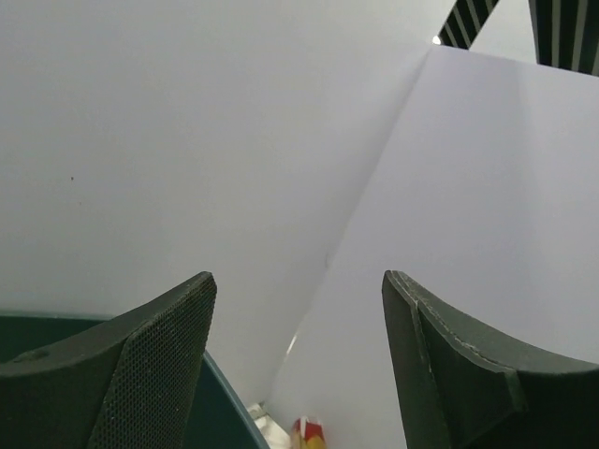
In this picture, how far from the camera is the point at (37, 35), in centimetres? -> 38.0 cm
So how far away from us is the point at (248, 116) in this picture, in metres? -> 0.601 m
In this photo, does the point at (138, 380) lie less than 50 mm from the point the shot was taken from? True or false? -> False
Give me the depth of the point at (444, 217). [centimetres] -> 82.9 cm
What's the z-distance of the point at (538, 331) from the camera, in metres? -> 0.709 m
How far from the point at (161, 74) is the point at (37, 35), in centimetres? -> 12.6 cm
